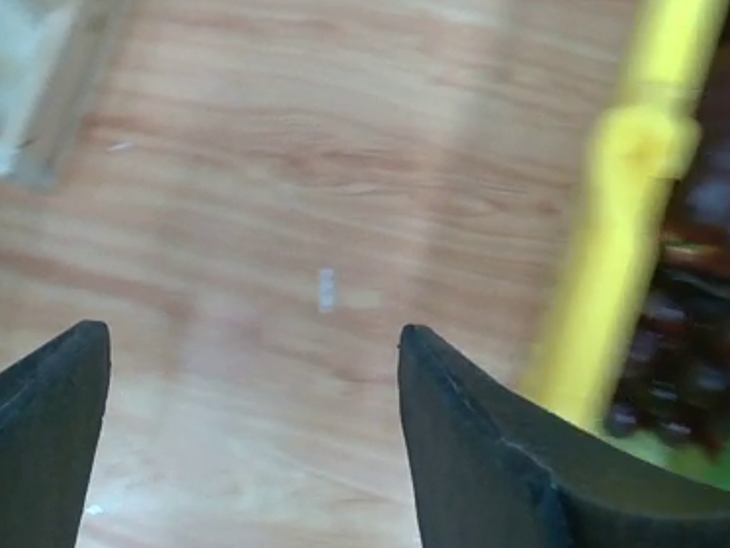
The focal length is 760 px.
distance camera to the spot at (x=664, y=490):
7.5 centimeters
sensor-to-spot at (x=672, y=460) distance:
32.5 centimeters
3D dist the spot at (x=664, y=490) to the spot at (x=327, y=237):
38.0 centimeters
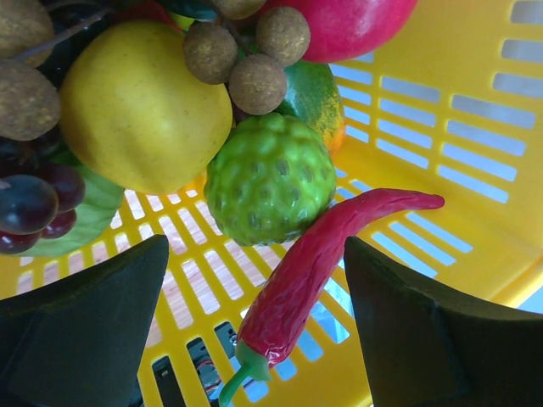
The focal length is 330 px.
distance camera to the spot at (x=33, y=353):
6.5 centimeters
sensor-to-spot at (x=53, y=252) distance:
19.2 centimeters
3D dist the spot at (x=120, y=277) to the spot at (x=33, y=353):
3.8 centimeters
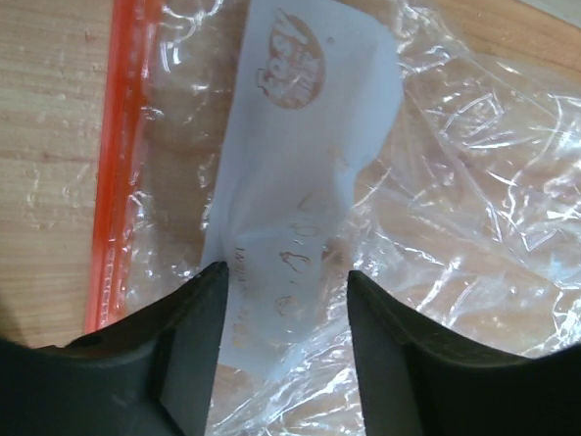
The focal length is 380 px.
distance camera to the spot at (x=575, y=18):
13.3 centimeters
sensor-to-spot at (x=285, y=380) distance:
17.1 centimeters
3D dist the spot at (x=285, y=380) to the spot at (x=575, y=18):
17.8 centimeters
